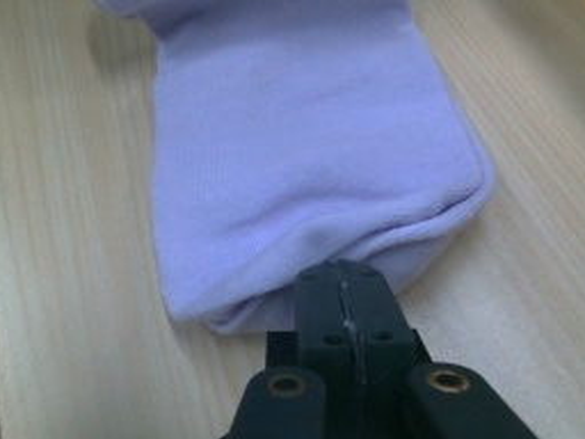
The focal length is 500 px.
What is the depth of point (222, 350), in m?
0.121
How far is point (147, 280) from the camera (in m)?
0.132
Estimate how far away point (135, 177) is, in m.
0.147
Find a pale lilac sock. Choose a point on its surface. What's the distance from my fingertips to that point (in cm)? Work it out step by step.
Where the fingertips would meet: at (331, 303), depth ~ 11.2 cm
Pale lilac sock: at (323, 165), depth ~ 12.0 cm
Ahead = object depth - fingertip depth = 12.0 - 11.2 = 0.8 cm
Right of the fingertips ~ -0.1 cm
Down from the fingertips ~ -3.3 cm
Total distance = sqrt(ahead**2 + right**2 + down**2) = sqrt(0.8**2 + (-0.1)**2 + (-3.3)**2) = 3.4 cm
